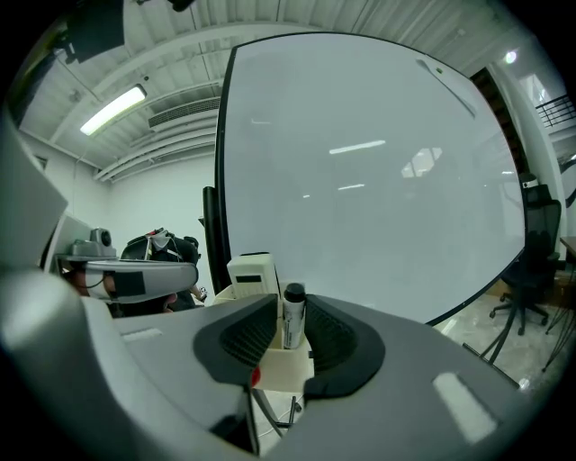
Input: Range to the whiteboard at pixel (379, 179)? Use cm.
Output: 19.5
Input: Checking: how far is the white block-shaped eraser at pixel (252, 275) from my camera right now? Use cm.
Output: 14.6
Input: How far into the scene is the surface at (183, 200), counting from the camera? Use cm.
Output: 194.3
